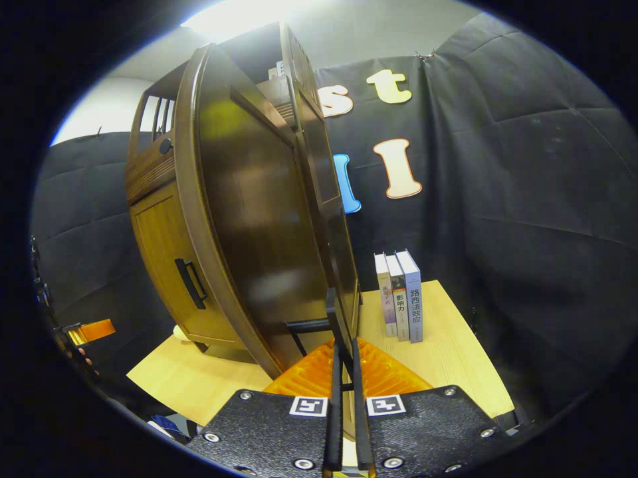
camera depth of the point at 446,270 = 834 mm
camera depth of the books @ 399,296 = 445 mm
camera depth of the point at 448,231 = 802 mm
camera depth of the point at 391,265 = 496 mm
